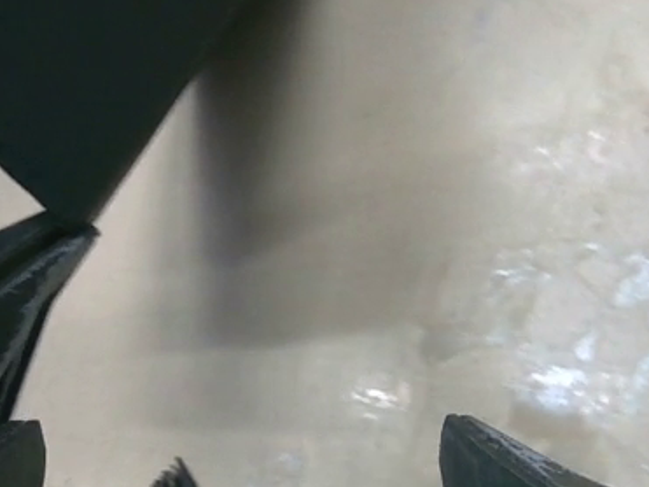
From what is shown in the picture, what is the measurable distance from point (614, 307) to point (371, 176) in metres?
0.118

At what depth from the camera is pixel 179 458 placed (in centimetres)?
36.7

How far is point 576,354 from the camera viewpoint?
25.9 cm

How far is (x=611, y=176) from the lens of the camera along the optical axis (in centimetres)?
26.7

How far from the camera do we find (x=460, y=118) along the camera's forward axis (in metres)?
0.311

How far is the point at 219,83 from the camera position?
16.34 inches

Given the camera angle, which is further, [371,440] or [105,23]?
[371,440]

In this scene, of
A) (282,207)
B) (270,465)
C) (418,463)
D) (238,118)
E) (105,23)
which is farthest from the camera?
(238,118)

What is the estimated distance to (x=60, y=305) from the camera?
46.9 cm

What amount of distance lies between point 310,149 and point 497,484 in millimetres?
260

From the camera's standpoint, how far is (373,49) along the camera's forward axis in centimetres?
34.9

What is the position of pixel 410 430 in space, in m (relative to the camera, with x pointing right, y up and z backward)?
(0.032, -0.071, -0.290)

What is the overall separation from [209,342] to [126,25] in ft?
0.540

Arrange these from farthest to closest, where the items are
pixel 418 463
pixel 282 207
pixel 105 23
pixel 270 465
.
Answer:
pixel 282 207 → pixel 270 465 → pixel 418 463 → pixel 105 23

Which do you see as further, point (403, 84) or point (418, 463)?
point (403, 84)

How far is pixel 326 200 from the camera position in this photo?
1.135 feet

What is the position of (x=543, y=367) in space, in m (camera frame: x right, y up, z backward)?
(0.074, -0.042, -0.265)

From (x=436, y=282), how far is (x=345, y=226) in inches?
2.13

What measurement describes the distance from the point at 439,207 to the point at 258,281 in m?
0.099

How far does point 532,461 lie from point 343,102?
0.838 feet

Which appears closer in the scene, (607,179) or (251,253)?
(607,179)

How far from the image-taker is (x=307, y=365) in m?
0.330

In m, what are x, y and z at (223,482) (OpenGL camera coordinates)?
(-0.048, -0.112, -0.345)
